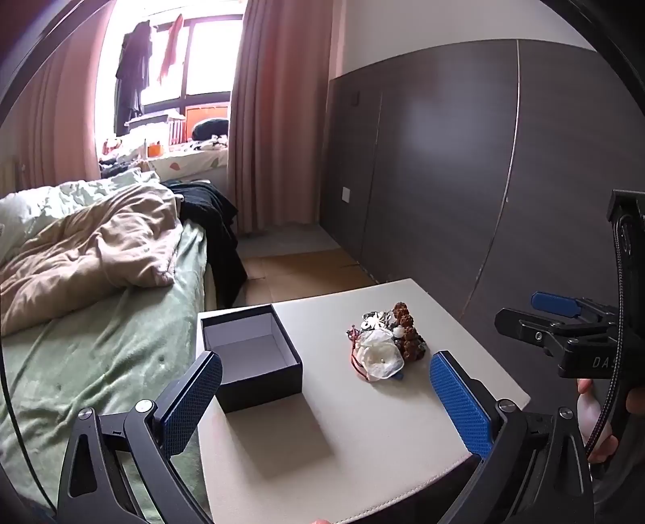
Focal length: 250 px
Input: Can you tell me which is farther away, the spot at (229,305) or the spot at (167,221)?
(1) the spot at (229,305)
(2) the spot at (167,221)
Output: 1
Input: The spot at (498,254) closer than 100 cm to the lens?
(1) Yes
(2) No
Output: 1
Input: Looking at this photo, what's the depth of the spot at (269,267)?
(1) 235.5 cm
(2) 140.1 cm
Output: 2
Input: Do you think the spot at (442,187) or the spot at (329,140) is closer to the camera?
(1) the spot at (442,187)
(2) the spot at (329,140)
Output: 1
Input: Please tell me the depth of the spot at (417,77) as seen from the camera.
(1) 33.1 cm
(2) 15.3 cm
(3) 153.8 cm
(4) 71.3 cm
Output: 4
